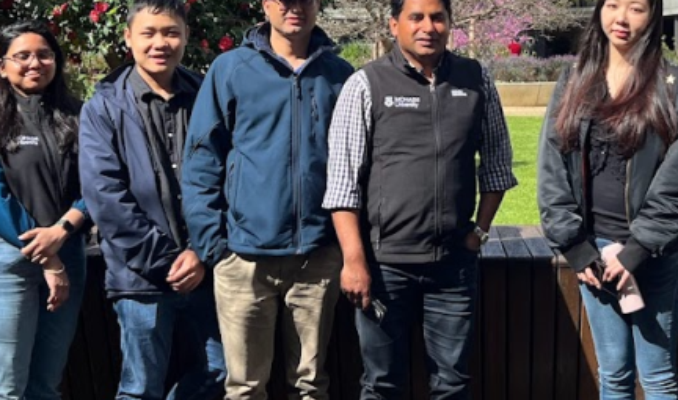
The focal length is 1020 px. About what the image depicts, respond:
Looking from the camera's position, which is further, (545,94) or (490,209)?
(545,94)

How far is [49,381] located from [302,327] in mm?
924

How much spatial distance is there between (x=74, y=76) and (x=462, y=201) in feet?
19.3

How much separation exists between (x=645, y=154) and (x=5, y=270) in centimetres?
213

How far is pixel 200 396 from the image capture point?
3784 millimetres

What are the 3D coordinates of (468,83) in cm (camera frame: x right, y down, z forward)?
(44, -39, 342)

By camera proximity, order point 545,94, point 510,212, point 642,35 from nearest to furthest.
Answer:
point 642,35 → point 510,212 → point 545,94

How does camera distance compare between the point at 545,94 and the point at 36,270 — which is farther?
the point at 545,94

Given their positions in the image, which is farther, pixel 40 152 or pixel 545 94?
pixel 545 94

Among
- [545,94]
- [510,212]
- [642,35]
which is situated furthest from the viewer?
[545,94]

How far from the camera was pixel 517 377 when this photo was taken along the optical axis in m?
3.86

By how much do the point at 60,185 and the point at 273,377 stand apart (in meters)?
1.03

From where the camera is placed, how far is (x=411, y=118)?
11.0 ft

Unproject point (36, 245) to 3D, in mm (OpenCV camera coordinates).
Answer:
(-969, 140, 3434)

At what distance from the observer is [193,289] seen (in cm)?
352

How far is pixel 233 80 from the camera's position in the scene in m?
3.39

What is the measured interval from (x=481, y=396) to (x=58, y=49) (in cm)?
202

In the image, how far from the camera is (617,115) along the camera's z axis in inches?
129

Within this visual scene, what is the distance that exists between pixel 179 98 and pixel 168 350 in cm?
87

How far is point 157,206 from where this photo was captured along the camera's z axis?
3.49 meters

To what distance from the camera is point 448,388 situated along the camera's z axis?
3.49 meters

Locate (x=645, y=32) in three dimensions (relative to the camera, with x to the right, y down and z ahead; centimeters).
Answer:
(104, -57, 333)

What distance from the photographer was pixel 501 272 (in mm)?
3739
